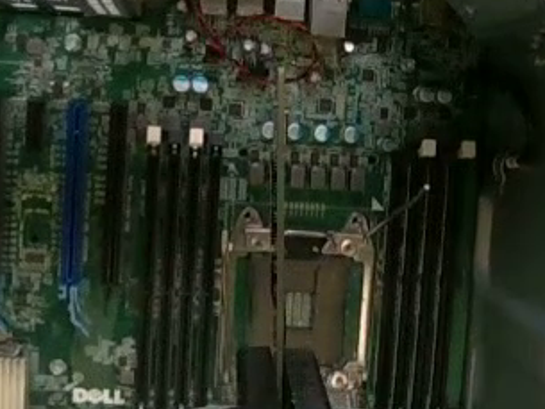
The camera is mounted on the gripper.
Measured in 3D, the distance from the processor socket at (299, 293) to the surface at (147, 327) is 8.0 centimetres.
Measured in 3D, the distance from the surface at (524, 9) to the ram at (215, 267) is 18.8 centimetres.
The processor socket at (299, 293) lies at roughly 37.0 centimetres from the camera.
